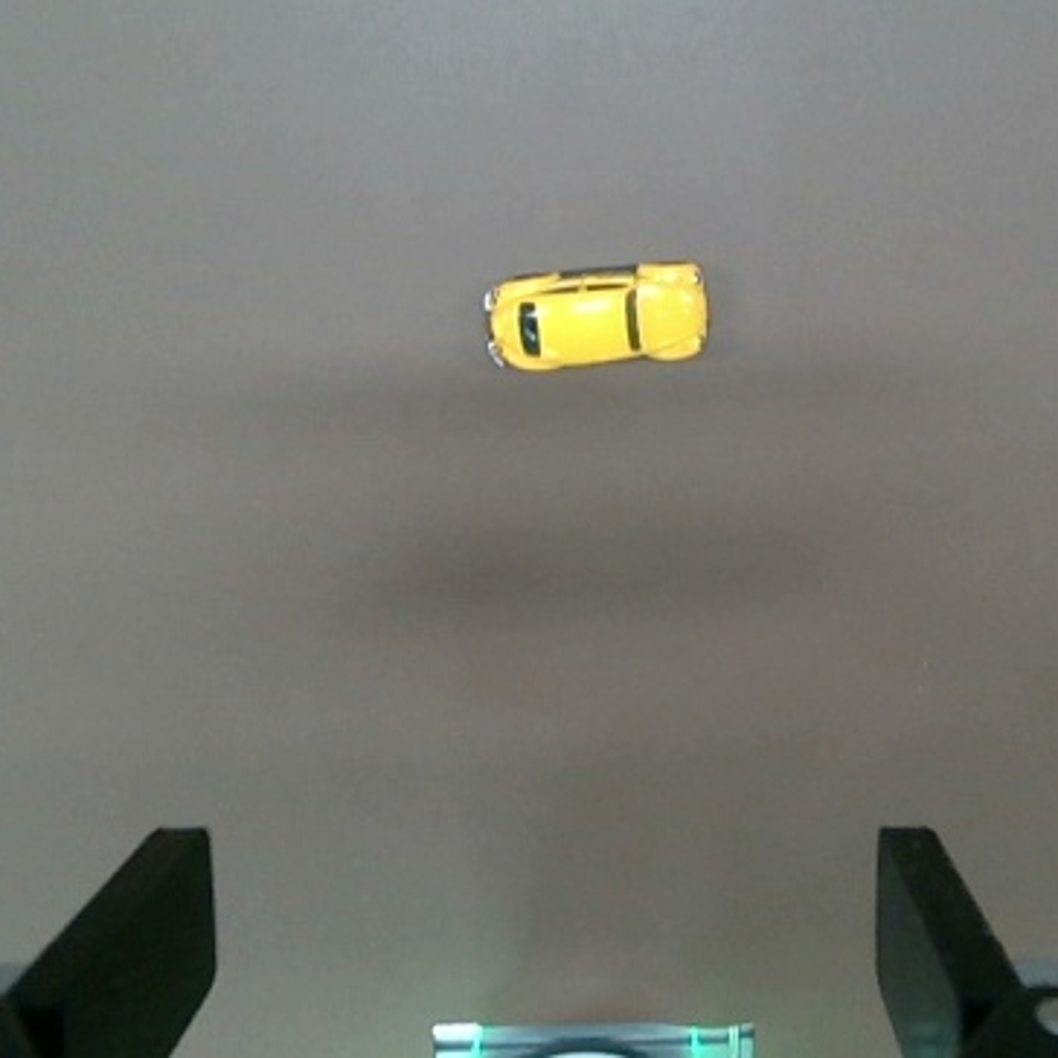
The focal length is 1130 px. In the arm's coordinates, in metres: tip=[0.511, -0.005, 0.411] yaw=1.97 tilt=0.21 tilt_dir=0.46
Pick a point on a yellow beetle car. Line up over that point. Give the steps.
Yellow beetle car: pixel (600, 312)
Where the gripper would land: (585, 312)
Gap right in the image ≈ 0.007 m
Gap up in the image ≈ 0.000 m
Image right, in the arm's axes = (cos(yaw), sin(yaw)) = (cos(1.97), sin(1.97)) = (-0.389, 0.921)
Image up, in the arm's axes = (-sin(yaw), cos(yaw)) = (-0.921, -0.389)
Move = gap right × image right + gap up × image up = 0.007 × (-0.389, 0.921) + 0.000 × (-0.921, -0.389) = (-0.003, 0.006) m
Target = tip + move = (0.511, -0.005) + (-0.003, 0.006) = (0.508, 0.001) m
Distance to move = √((-0.003)² + 0.006²) = 0.007 m
Lined up before the move (within 0.02 m)? 0.007 < 0.02, so yes
